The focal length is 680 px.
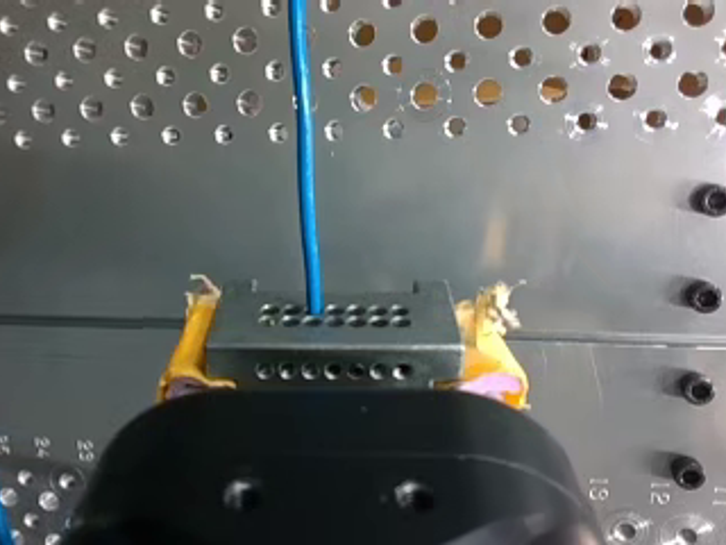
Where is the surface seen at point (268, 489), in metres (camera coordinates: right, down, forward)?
(-0.010, 0.023, 0.073)

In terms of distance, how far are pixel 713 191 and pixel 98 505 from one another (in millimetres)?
203

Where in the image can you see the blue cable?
[307,160]

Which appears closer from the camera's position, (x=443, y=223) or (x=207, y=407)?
(x=207, y=407)

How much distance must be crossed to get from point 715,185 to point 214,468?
19.6 centimetres

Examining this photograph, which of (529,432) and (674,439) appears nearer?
(529,432)

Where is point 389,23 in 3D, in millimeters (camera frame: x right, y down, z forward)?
(8, -81, 224)

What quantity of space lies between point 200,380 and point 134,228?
0.502 ft

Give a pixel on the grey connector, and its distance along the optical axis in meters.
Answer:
[330, 334], 0.117 meters

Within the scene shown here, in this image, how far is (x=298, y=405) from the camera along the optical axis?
0.278 ft

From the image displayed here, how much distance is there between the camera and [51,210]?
25.8 centimetres

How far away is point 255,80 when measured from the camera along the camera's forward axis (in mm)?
235

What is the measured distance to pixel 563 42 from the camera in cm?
21.7

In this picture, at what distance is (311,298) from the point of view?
12.4 centimetres

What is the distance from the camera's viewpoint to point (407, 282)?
242 millimetres

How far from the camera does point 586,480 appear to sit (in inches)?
9.65

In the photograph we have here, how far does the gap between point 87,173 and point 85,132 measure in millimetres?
15

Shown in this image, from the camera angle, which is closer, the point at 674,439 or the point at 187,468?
the point at 187,468

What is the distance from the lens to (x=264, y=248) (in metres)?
0.248
